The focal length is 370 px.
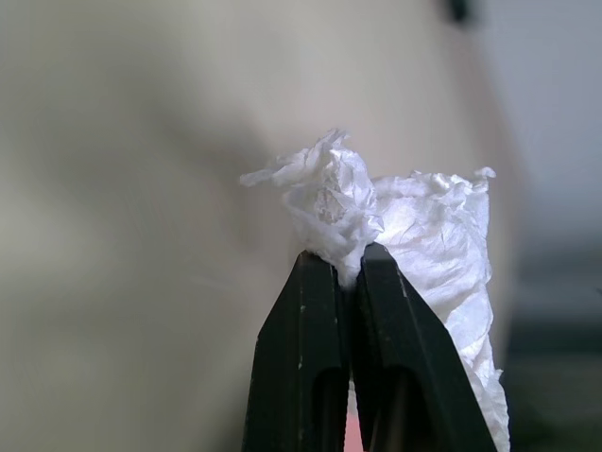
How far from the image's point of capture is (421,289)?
4.40 inches

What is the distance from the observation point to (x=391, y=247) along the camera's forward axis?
107mm

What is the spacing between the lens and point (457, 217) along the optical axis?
117mm

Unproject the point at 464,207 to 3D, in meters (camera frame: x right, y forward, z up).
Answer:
(0.053, 0.123, 0.006)

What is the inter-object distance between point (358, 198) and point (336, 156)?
12 mm

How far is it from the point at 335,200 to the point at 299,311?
0.090 feet

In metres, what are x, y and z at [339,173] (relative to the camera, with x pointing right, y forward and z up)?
(0.009, 0.087, 0.012)

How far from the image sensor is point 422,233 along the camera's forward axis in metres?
0.110

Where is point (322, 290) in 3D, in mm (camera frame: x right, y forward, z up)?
(4, 69, -12)

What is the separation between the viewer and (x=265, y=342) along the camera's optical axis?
6.3cm

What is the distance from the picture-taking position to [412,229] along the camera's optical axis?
11.0 centimetres

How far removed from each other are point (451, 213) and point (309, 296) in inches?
2.66

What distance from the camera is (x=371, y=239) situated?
0.266 feet

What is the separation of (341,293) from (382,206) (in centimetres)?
3.9

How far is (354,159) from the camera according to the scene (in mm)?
91

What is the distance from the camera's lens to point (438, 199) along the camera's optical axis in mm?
116

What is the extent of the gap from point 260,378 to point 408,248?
65 millimetres

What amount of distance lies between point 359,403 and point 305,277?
0.026 m
